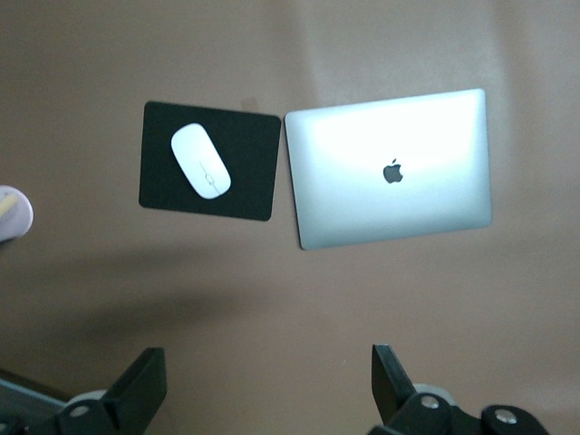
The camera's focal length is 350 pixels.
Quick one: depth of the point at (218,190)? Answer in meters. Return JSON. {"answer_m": 0.529}
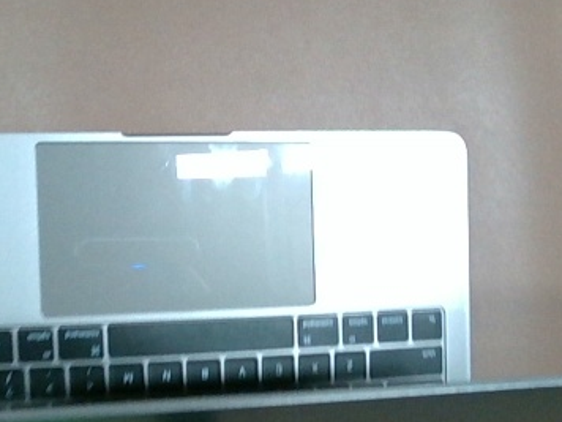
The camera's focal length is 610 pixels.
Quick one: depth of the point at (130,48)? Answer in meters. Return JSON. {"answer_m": 0.307}
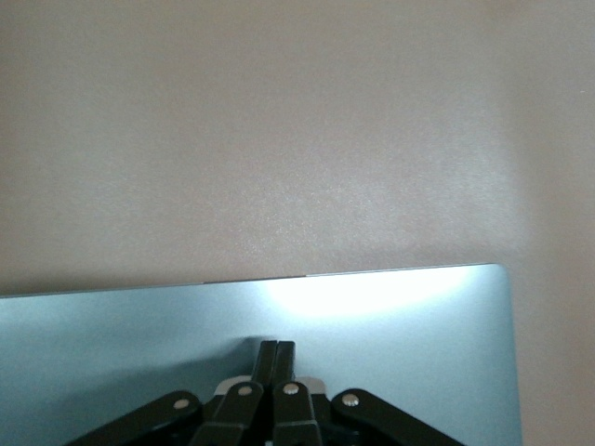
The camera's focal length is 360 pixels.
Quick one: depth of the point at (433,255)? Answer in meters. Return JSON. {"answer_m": 0.219}
